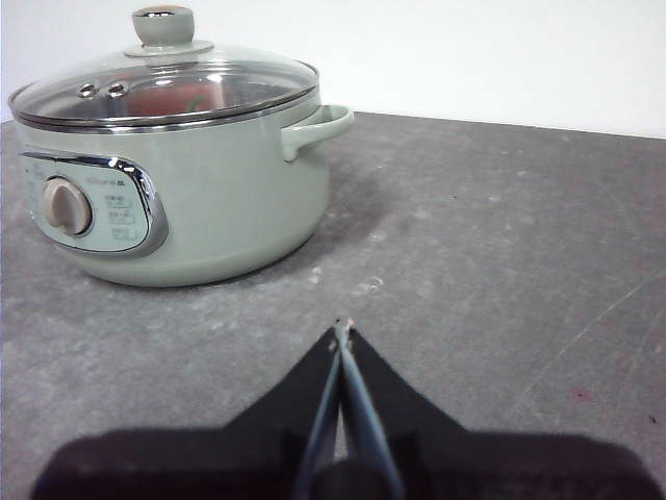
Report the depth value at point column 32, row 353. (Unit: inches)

12.5 in

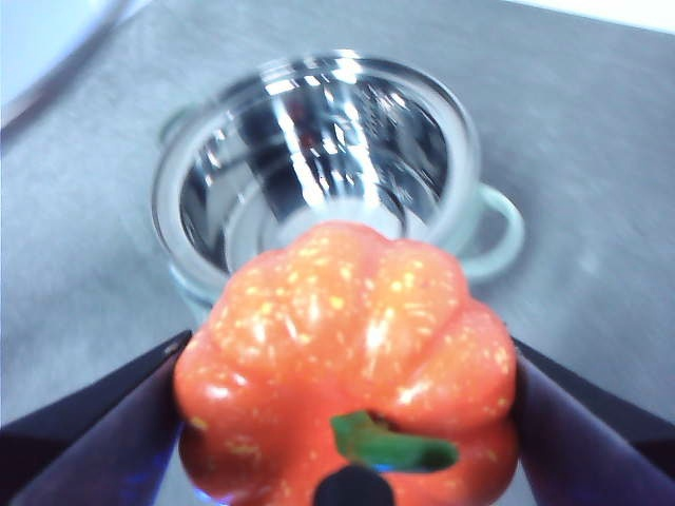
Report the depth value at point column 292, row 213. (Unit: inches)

18.1 in

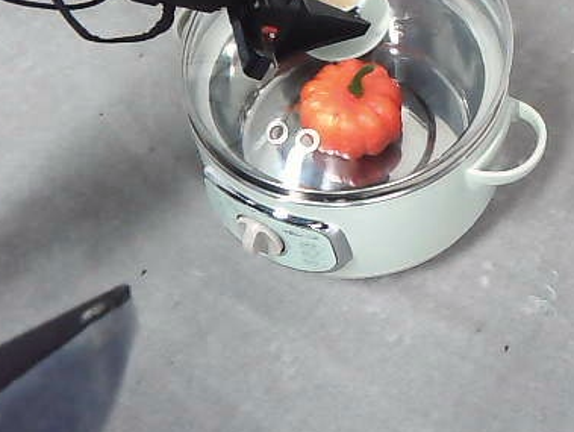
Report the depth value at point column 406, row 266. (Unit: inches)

20.3 in

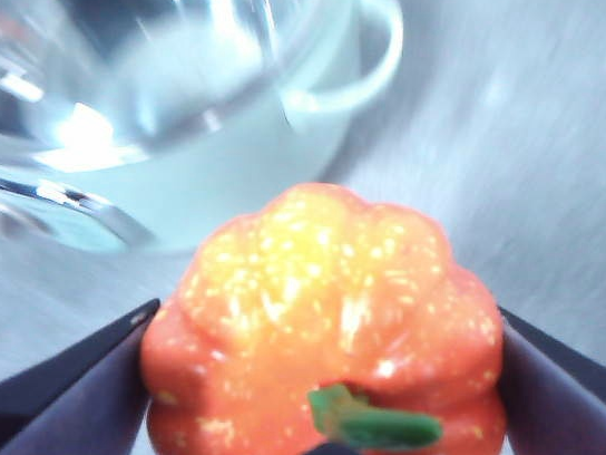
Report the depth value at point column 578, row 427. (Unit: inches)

3.7 in

